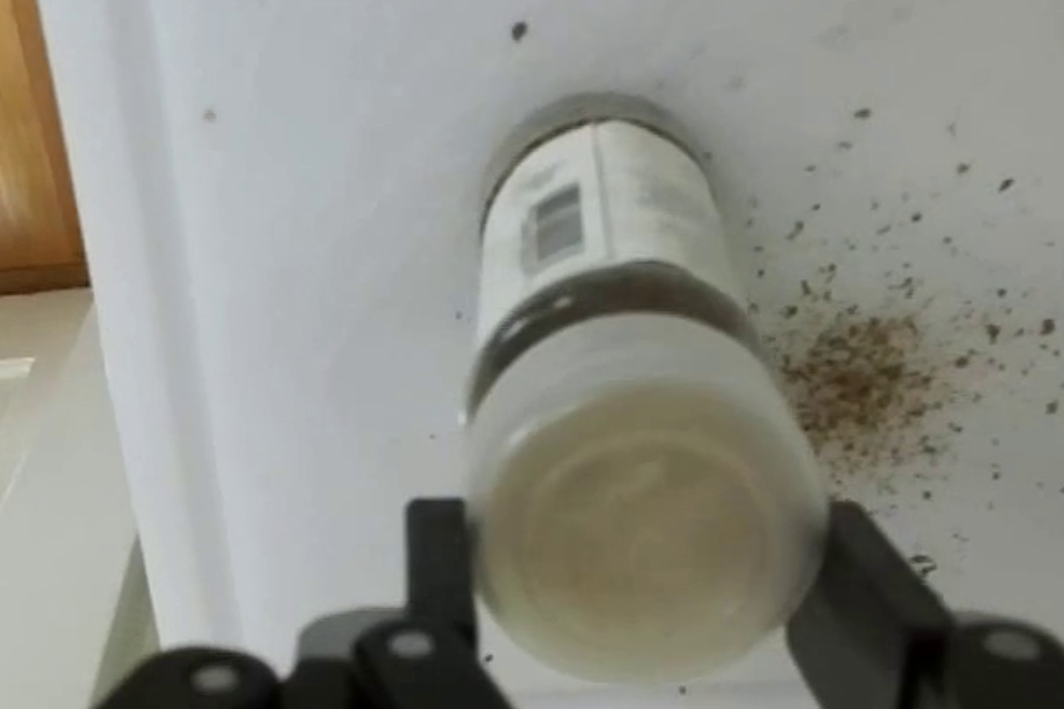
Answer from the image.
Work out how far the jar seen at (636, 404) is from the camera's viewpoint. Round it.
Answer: 15 cm
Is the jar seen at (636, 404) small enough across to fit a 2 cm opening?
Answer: Nope
